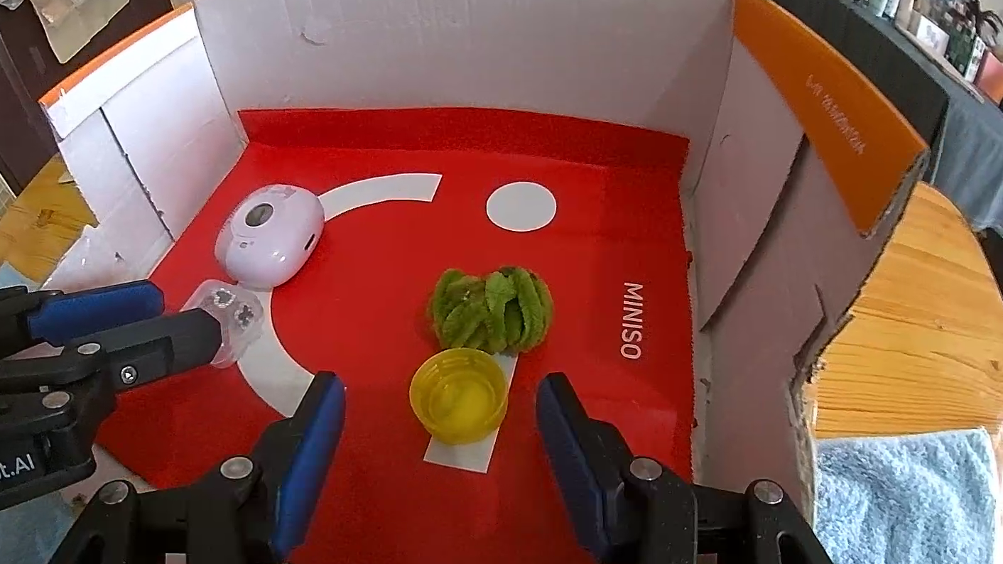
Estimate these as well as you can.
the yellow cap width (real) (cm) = 3
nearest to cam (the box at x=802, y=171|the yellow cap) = box
